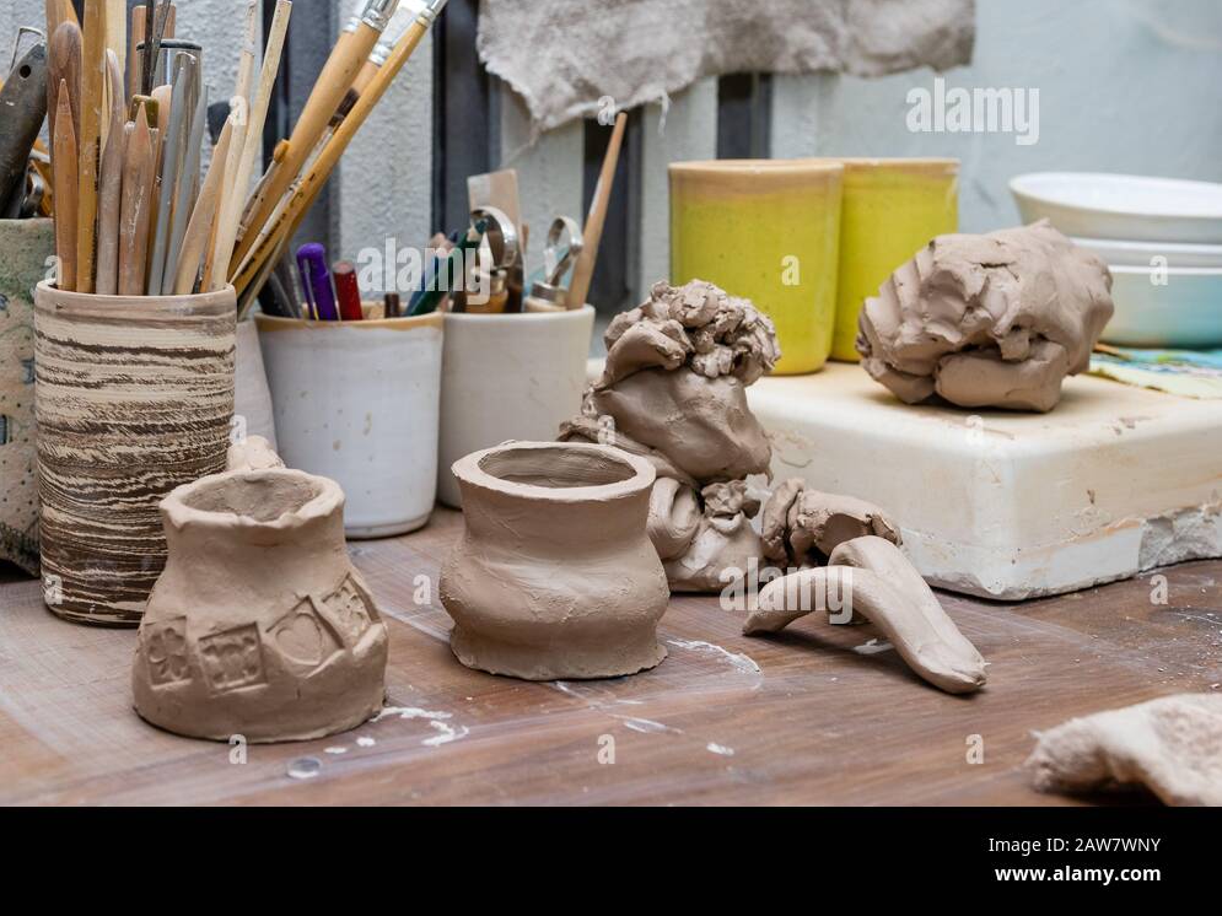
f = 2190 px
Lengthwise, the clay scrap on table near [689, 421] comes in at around 12.7 centimeters.
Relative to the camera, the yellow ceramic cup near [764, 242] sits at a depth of 108.6 centimeters.
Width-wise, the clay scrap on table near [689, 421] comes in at 8.3 centimeters.
